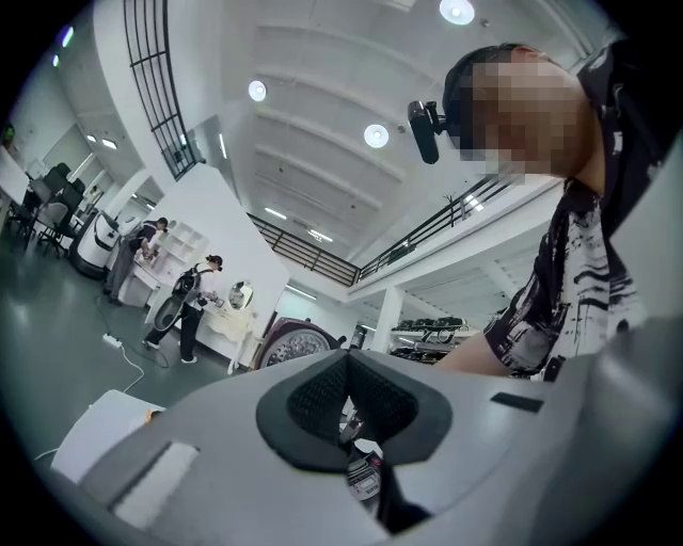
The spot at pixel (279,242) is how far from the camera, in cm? 492.9 centimeters
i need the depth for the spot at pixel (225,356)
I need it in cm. 230.7 centimeters
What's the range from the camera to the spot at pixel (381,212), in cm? 569.1 centimeters
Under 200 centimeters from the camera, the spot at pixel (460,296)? no
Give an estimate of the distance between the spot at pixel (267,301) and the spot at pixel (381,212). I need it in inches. 191.2 inches
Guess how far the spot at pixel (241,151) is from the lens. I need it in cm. 446.6 centimeters
